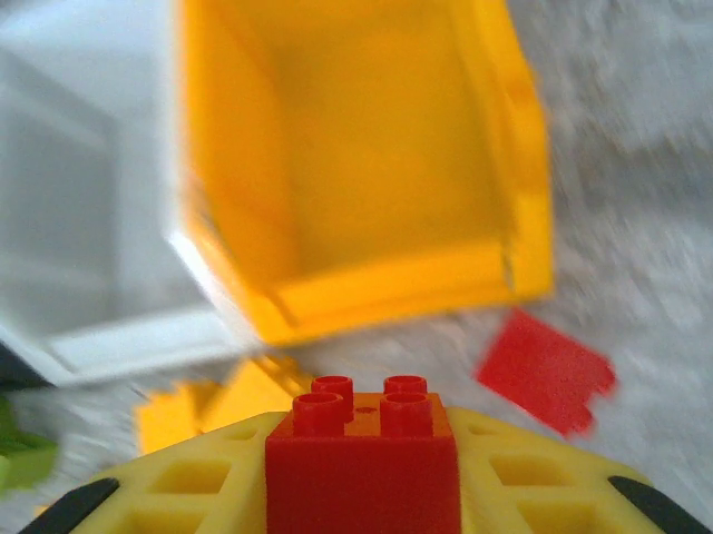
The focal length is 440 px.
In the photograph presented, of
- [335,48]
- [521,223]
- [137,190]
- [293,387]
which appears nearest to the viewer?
[521,223]

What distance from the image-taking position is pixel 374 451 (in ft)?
0.225

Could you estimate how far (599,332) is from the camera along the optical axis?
0.179 metres

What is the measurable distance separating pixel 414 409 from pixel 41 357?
0.709 feet

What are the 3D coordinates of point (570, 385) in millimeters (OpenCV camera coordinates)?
(74, 41, 151)

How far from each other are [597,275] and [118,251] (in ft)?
0.851

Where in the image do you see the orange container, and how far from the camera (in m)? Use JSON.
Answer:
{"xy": [390, 284], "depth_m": 0.167}

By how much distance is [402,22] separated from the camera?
224 millimetres

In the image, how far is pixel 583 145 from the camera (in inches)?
7.73

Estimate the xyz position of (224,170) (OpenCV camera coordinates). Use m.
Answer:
(-0.056, -0.040, 0.181)

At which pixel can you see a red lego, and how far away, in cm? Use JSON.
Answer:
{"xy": [362, 445], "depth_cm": 6.9}

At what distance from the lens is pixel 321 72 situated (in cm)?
23.9

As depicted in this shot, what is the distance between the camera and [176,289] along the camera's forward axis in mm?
245

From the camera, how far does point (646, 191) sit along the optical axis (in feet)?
0.606

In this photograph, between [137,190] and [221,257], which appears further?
[137,190]

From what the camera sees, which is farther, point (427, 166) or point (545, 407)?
point (427, 166)

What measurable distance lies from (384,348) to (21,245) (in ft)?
0.621

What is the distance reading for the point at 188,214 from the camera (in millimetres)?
158

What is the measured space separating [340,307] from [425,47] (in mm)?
148
